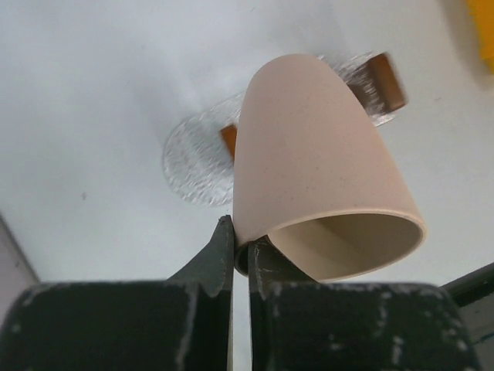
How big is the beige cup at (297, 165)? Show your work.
Actual span ≈ 11.7 cm
Edge pixels: (253, 77), (352, 275)
Span in the image = √((352 − 253)² + (275 − 77)²) = 221 px
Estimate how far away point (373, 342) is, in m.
0.031
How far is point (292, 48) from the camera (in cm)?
37.7
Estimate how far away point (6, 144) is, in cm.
36.8
